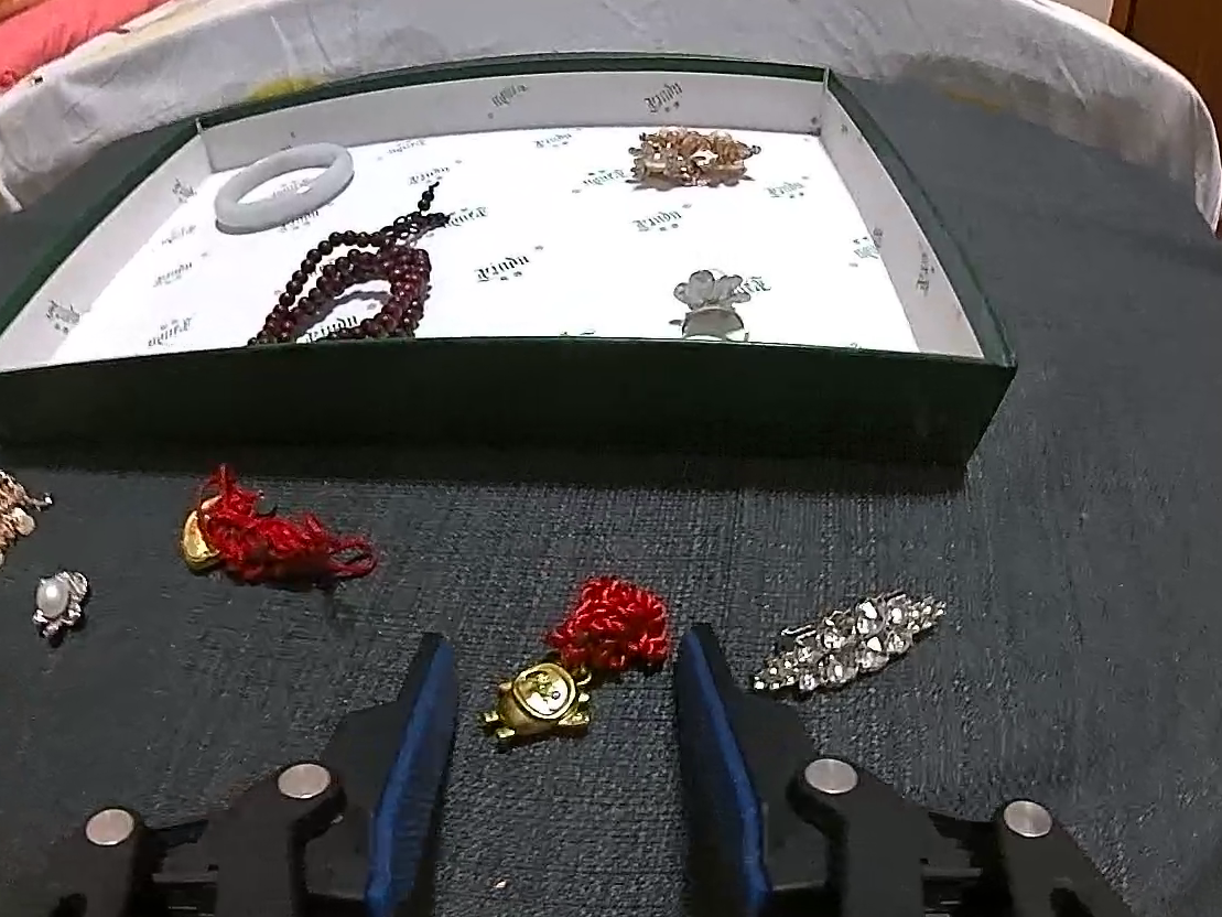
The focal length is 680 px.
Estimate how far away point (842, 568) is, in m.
0.138
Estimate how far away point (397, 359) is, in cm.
14.1
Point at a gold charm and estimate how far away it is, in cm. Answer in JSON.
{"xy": [543, 701], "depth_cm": 11.9}
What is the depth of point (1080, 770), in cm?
10.0
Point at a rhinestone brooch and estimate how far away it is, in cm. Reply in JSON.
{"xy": [843, 647], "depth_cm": 12.1}
